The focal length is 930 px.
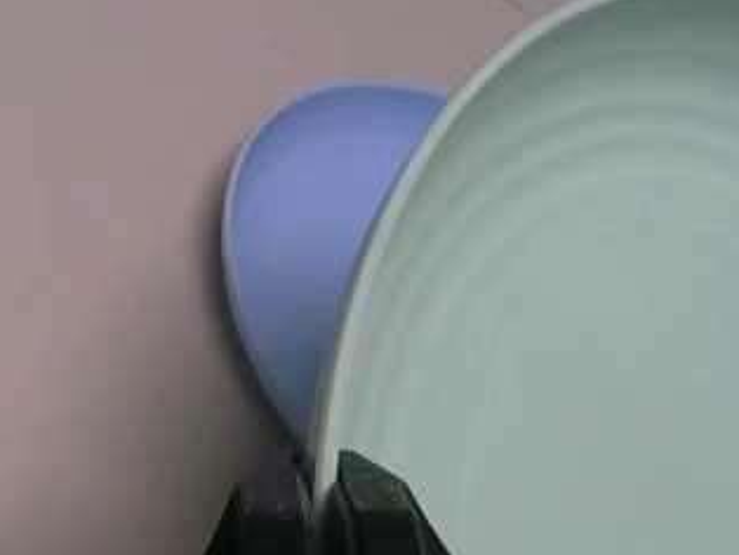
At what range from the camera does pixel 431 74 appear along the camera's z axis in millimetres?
426

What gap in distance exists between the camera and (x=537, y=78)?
15.9 centimetres

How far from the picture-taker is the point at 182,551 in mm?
231

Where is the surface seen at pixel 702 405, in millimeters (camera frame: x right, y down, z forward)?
(61, 24, 180)

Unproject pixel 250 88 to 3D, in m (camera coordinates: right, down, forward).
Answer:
(-0.045, -0.071, 0.354)

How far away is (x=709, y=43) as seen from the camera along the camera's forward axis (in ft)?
0.588

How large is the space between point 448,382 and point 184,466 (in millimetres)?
118

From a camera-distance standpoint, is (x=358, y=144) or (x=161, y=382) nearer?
(x=161, y=382)

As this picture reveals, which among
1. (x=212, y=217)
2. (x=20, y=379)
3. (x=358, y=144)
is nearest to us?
(x=20, y=379)

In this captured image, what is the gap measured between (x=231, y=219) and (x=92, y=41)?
0.099 metres

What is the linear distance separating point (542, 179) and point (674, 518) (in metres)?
0.065

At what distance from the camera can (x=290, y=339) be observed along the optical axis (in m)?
0.284

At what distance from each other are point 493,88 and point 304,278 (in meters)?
0.159

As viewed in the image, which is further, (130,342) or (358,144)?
(358,144)

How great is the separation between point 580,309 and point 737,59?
0.182 feet

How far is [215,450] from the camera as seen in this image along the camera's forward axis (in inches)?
9.99

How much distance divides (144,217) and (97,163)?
0.024 meters

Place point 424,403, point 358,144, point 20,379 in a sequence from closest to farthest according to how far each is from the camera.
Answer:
point 424,403, point 20,379, point 358,144

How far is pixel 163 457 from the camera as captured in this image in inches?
9.58

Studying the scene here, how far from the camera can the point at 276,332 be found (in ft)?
0.920

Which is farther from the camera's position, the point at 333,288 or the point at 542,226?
the point at 333,288

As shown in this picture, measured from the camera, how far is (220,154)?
32.4 centimetres

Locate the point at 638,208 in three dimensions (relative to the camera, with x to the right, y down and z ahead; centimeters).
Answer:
(4.9, -1.2, 18.0)
